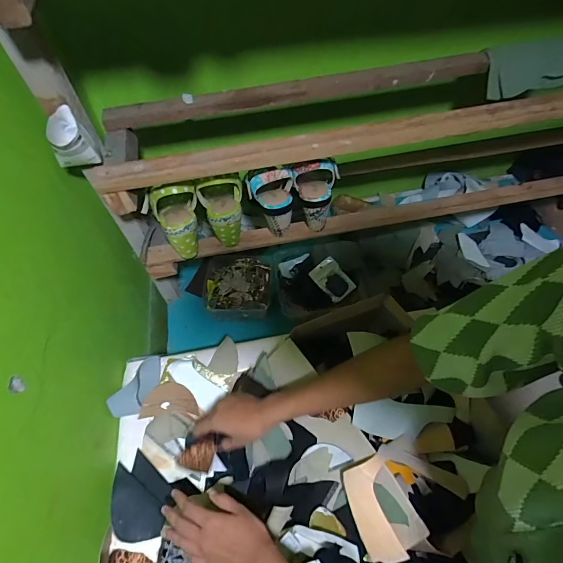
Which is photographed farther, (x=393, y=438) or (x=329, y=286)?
(x=329, y=286)

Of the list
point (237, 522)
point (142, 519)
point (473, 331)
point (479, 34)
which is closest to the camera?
point (473, 331)

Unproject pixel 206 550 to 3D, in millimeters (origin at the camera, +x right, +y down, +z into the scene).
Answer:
(-92, 332, 448)

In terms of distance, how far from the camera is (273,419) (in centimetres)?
49.8

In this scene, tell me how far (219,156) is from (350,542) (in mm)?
573

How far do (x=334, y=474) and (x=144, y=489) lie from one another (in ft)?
0.99

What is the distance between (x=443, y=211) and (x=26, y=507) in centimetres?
81.2

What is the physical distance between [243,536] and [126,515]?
223 millimetres

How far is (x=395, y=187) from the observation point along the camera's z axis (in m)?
1.13

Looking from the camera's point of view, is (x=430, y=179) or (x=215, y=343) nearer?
(x=215, y=343)

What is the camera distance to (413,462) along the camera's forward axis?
52.5cm

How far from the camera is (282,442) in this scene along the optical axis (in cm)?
58.2

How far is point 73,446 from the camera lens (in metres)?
0.49

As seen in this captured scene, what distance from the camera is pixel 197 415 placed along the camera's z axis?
61.4 cm

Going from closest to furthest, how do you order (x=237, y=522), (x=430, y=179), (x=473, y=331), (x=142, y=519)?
(x=473, y=331) < (x=237, y=522) < (x=142, y=519) < (x=430, y=179)

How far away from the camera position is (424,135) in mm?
589

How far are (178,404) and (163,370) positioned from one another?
0.10 metres

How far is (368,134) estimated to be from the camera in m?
0.58

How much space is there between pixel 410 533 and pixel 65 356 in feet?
1.70

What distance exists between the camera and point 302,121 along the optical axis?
86.6cm

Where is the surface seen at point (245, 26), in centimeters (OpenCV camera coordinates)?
(-7.5, -53.0, 75.4)

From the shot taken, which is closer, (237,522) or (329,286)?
(237,522)

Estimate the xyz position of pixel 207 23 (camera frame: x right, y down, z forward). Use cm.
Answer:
(-15.2, -52.9, 74.6)
